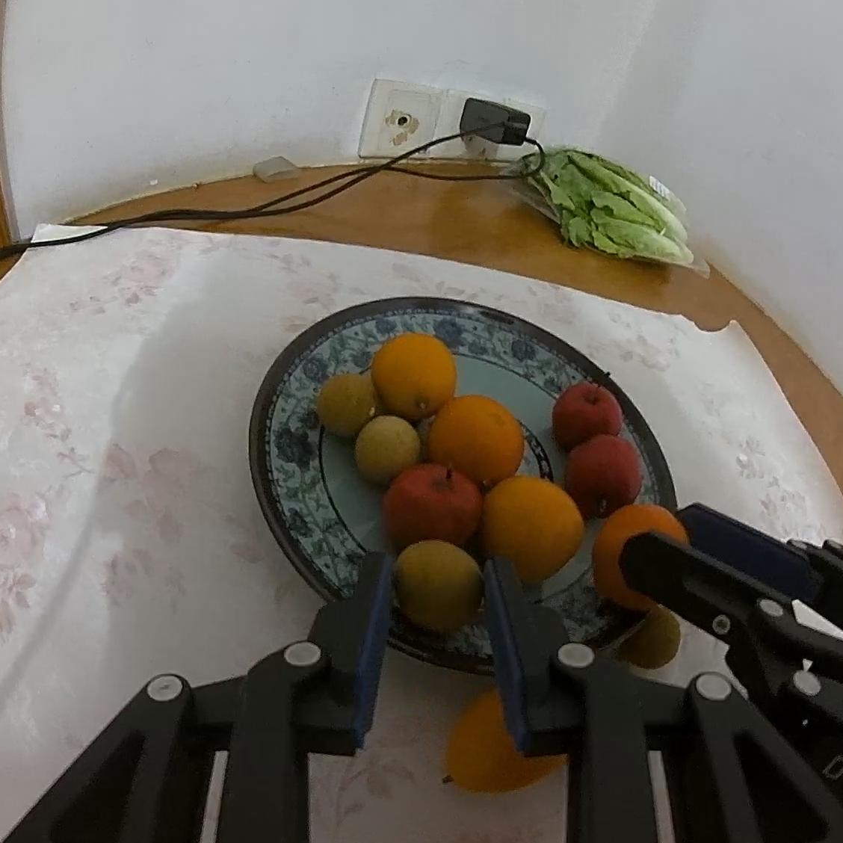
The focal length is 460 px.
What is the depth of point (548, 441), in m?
0.201
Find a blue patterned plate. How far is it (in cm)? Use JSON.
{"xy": [323, 514], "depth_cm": 14.8}
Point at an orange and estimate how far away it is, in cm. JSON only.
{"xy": [477, 436], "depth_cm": 15.4}
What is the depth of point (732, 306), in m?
0.449
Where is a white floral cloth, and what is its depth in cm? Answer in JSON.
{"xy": [62, 531], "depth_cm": 12.0}
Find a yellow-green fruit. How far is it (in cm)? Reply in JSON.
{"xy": [439, 585], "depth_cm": 11.9}
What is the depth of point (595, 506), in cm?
16.8
